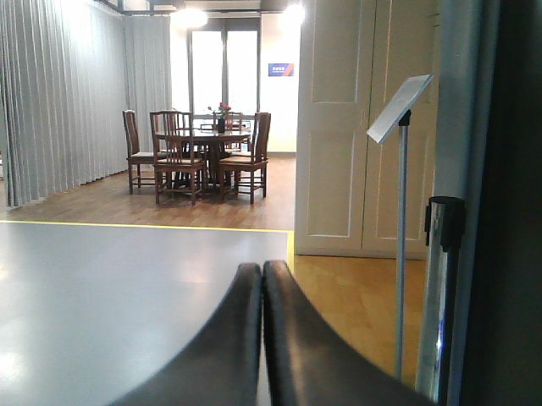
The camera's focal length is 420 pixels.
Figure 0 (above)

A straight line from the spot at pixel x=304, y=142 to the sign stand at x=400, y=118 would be 1.7 metres long.
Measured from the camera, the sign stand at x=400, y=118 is 1.1 metres away.
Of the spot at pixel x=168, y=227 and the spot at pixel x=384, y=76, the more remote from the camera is the spot at pixel x=168, y=227.
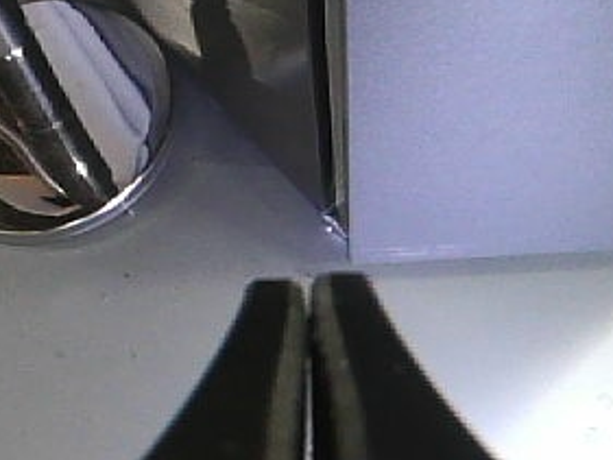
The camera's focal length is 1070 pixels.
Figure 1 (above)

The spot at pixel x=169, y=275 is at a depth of 1.2 metres.
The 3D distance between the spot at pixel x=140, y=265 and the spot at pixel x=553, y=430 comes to 0.5 metres.
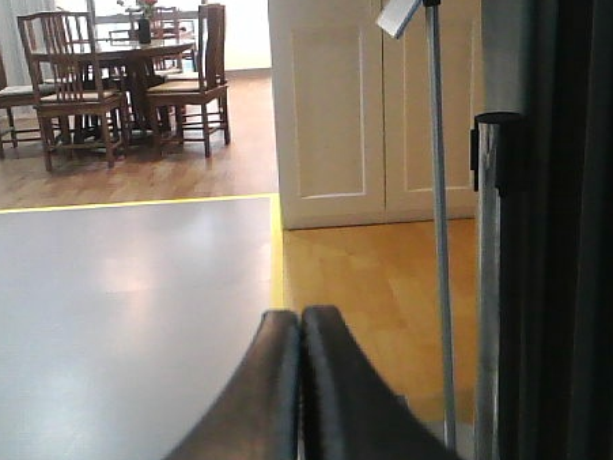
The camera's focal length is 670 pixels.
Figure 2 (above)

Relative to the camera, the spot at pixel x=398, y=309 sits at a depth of 2.3 metres.
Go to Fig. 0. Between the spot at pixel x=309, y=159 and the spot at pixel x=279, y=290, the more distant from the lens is the spot at pixel x=309, y=159.
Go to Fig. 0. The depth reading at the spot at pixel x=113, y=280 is 2.6 metres.
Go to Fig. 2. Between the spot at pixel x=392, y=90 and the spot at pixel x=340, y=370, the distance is 2.8 metres.
